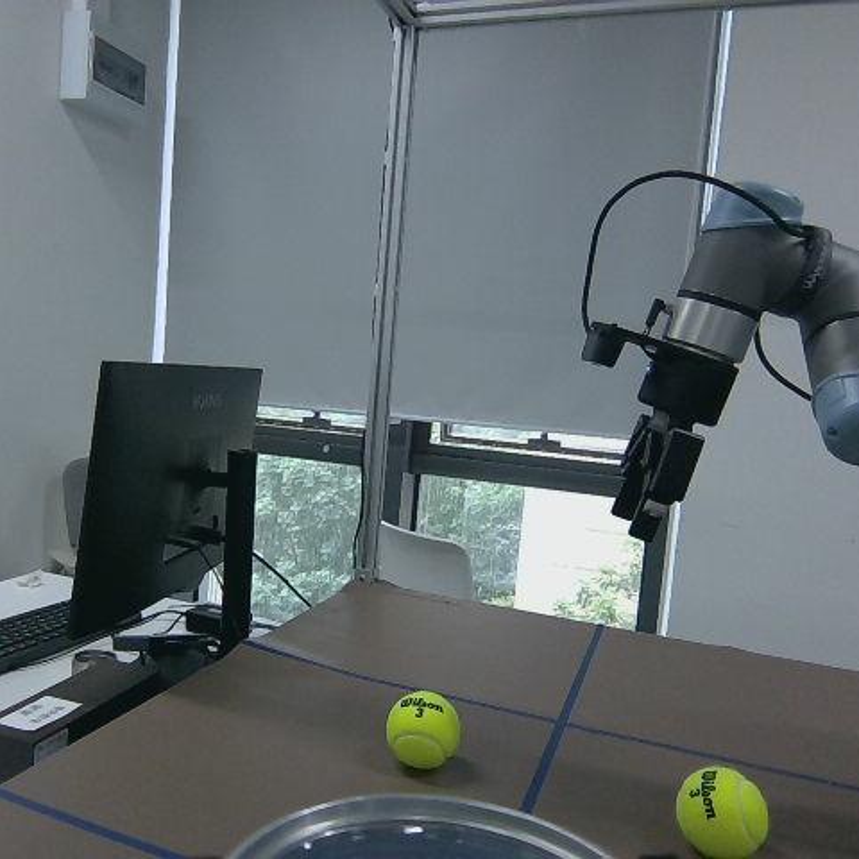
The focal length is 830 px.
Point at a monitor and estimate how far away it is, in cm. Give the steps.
Pixel: (169, 421)
Edge pixels: (151, 604), (181, 366)
Span in the image = sqrt((181 - 151)^2 + (604 - 366)^2) = 240 px
Real span: about 31.3 cm
Distance from the camera = focal length * real span / span in the image = 830 * 31.3 / 240 = 108.2 cm
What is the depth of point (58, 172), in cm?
236.3
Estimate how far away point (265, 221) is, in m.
2.714
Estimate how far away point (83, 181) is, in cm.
245.2
